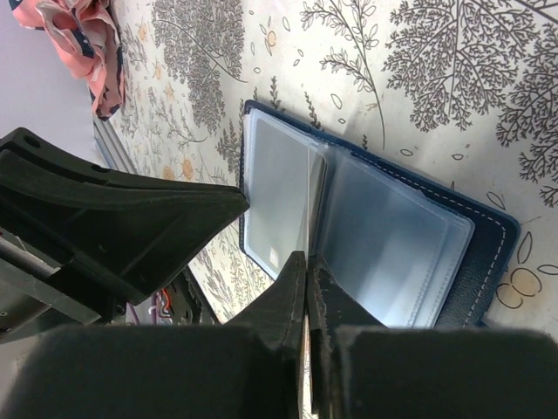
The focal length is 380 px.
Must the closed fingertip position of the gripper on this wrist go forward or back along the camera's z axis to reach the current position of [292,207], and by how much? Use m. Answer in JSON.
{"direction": "forward", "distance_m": 0.051}

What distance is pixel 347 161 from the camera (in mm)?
163

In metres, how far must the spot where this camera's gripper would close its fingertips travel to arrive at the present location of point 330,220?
0.04

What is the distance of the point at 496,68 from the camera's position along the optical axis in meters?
0.11

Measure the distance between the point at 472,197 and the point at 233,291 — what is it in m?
0.22

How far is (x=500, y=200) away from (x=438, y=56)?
52 mm

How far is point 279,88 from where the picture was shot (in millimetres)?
201

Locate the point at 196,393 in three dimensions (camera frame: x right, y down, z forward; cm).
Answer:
(-0.7, 1.5, 3.1)

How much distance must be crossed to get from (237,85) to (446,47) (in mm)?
142

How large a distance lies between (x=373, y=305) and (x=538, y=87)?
10.5cm

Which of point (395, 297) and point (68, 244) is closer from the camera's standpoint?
point (395, 297)

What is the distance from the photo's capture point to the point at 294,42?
0.18 m

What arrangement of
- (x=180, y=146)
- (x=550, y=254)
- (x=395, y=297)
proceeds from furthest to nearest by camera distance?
1. (x=180, y=146)
2. (x=395, y=297)
3. (x=550, y=254)

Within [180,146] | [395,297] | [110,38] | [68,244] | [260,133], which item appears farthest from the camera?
[110,38]

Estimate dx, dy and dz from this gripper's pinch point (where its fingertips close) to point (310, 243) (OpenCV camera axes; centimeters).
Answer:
(0.5, -0.3, 4.2)

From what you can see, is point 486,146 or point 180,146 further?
point 180,146

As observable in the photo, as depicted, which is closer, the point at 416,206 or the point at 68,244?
the point at 416,206

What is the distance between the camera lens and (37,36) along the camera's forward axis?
0.52 m

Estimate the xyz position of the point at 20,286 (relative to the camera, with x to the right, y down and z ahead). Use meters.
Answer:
(-0.119, 0.036, 0.182)

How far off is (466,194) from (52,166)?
0.19 meters

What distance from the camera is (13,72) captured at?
1.730 feet

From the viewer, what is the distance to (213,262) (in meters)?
0.32

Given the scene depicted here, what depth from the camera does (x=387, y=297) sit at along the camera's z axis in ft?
0.51

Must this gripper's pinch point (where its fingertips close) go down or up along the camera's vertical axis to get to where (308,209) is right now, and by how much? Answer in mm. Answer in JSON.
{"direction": "up", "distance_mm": 20}

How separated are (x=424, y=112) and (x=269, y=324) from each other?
96mm

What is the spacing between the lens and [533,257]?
11.0 centimetres

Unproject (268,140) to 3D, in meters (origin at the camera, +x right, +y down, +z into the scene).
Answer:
(-0.005, -0.037, 0.206)
